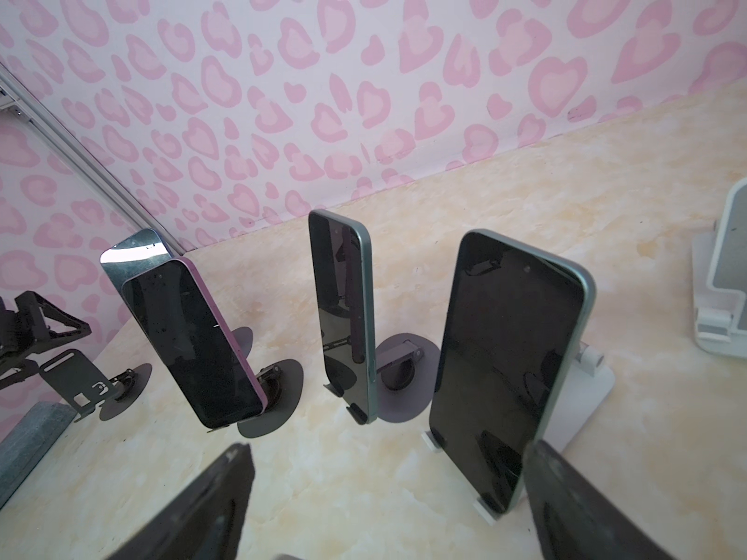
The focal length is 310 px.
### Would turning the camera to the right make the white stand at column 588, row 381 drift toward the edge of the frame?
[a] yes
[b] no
[b]

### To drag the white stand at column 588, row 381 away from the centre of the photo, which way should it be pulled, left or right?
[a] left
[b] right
[b]

